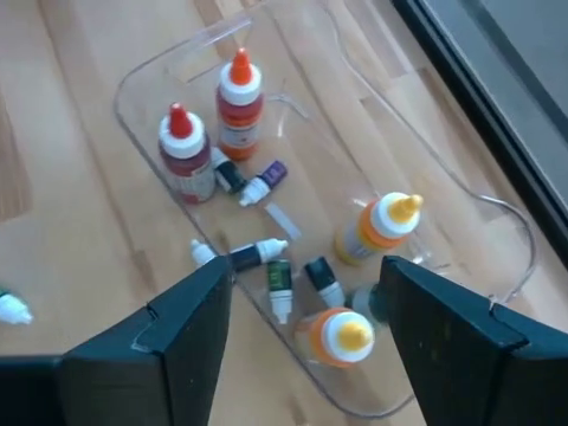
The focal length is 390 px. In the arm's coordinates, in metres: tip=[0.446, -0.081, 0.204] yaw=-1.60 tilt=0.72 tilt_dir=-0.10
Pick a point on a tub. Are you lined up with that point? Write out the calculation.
Tub: pixel (458, 256)
Spot straight below the gripper: (275, 328)
Gap right in the picture: about 0.164 m
Gap up in the picture: about 0.064 m
Picture right, in the arm's axes = (cos(yaw), sin(yaw)) = (cos(-1.60), sin(-1.60)) = (-0.029, -1.000)
Picture up, in the arm's axes = (-sin(yaw), cos(yaw)) = (1.000, -0.029)
Move = gap right * picture right + gap up * picture up = 0.164 * (-0.029, -1.000) + 0.064 * (1.000, -0.029) = (0.059, -0.166) m
Goal = tip + move = (0.446, -0.081) + (0.059, -0.166) = (0.505, -0.247) m
Length of the move = sqrt(0.059^2 + (-0.166)^2) = 0.176 m
Lined up (within 0.02 m)? 0.176 >= 0.02, so no
